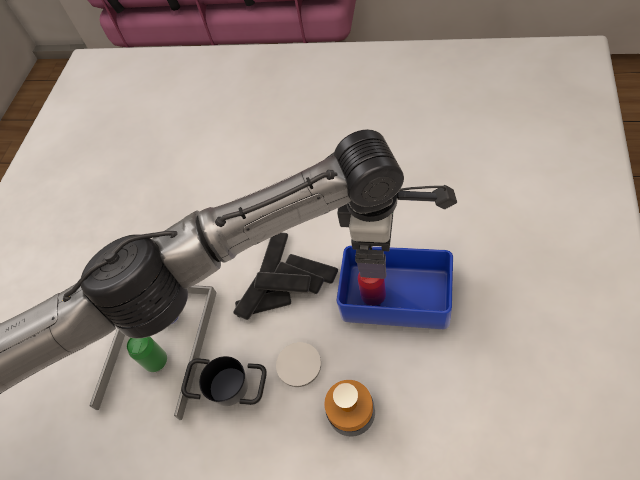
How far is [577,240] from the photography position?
46.22 inches

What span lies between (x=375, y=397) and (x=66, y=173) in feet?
3.35

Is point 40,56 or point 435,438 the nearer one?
point 435,438

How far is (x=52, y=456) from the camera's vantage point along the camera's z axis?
108.8cm

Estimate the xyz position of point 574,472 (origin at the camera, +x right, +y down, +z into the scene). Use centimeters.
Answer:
(42.8, 39.1, 94.2)

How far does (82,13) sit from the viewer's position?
2594 millimetres

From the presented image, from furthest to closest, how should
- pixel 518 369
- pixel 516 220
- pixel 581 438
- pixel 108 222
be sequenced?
pixel 108 222 → pixel 516 220 → pixel 518 369 → pixel 581 438

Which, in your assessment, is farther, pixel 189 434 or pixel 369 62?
pixel 369 62

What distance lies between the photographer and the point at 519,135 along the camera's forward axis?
134.8 centimetres

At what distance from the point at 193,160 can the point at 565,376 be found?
3.291ft

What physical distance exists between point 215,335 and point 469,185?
661 mm

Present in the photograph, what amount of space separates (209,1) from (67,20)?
49.94 inches

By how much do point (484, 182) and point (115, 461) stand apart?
0.97m

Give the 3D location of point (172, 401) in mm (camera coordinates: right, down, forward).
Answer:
(-293, 321, 1113)

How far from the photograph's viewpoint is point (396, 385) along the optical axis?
106.5cm

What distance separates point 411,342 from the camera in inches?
43.56

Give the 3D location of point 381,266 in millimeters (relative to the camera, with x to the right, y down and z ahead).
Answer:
(87, 37, 792)

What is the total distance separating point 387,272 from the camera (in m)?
1.19

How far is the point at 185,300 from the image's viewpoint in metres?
0.71

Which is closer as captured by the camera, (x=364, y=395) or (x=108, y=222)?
(x=364, y=395)

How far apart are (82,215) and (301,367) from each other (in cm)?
71.5

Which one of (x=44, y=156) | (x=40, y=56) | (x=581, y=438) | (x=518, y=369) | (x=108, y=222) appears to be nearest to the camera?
(x=581, y=438)

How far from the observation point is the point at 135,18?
210.7 centimetres
